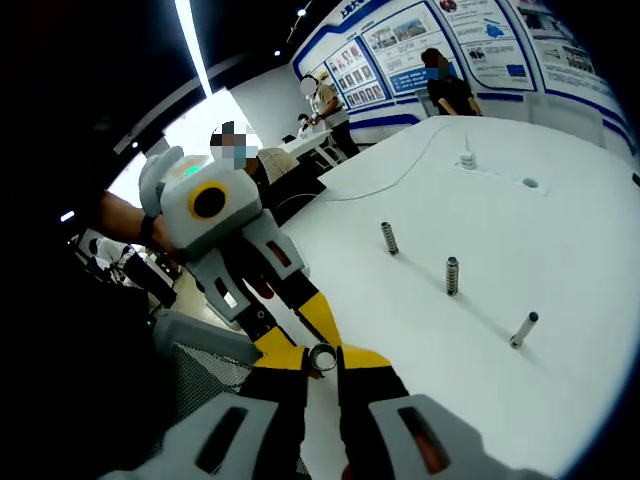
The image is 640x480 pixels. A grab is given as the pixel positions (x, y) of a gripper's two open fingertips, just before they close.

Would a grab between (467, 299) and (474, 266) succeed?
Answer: No

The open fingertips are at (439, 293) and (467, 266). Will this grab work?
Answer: Yes

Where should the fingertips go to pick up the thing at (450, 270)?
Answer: [[436, 275], [468, 279]]

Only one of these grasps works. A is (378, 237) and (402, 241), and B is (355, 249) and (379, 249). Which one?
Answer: A

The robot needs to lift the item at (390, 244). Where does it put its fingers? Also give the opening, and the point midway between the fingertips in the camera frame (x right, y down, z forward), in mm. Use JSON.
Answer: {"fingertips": [[375, 240], [405, 238]], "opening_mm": 49, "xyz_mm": [103, -13, 316]}

